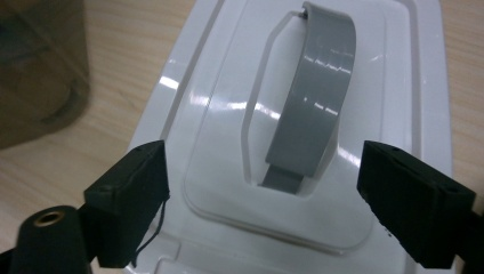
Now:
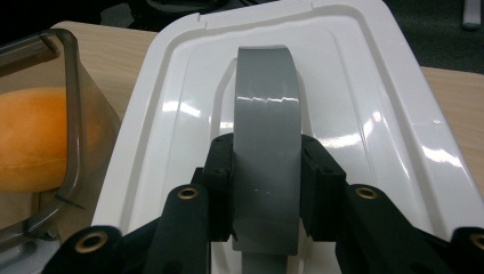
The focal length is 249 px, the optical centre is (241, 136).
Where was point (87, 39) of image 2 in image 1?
out of view
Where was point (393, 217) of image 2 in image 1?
on the gripper
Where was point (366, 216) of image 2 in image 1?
on the gripper
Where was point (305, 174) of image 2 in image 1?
on the gripper
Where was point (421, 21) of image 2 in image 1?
out of view
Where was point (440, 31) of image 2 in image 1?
out of view
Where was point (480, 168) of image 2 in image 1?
out of view
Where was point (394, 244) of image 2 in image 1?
on the gripper
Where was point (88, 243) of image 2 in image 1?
on the gripper
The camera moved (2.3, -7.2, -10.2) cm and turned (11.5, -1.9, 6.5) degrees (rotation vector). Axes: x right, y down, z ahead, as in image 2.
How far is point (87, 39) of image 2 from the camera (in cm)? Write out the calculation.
Match in image 1: out of view, so can't triangulate
Estimated depth ≈ 49.3 cm
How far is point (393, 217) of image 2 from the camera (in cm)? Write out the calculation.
Match in image 1: it moves with the camera, so can't triangulate
Estimated depth ≈ 5.7 cm
